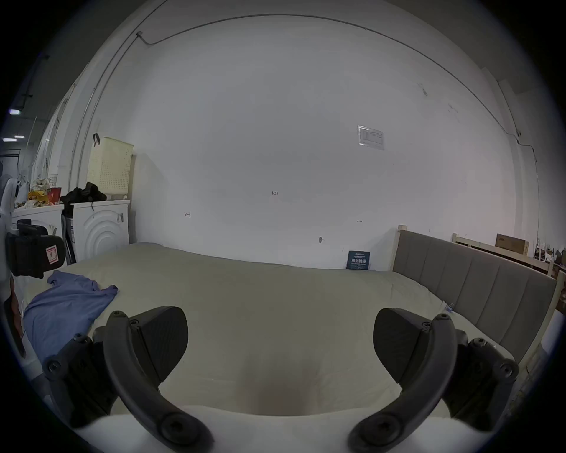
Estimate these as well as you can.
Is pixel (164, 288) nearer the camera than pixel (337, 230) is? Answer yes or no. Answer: yes
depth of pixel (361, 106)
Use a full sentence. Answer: Looking through the camera, pixel (361, 106) is about 99.2 centimeters away.
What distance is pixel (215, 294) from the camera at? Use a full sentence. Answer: In this image, the depth of pixel (215, 294) is roughly 61.5 centimeters.
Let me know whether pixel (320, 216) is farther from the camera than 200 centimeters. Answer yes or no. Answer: no
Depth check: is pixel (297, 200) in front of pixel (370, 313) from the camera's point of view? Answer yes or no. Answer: no
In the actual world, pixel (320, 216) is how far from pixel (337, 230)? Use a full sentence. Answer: The 3D distance between pixel (320, 216) and pixel (337, 230) comes to 15.4 centimeters.
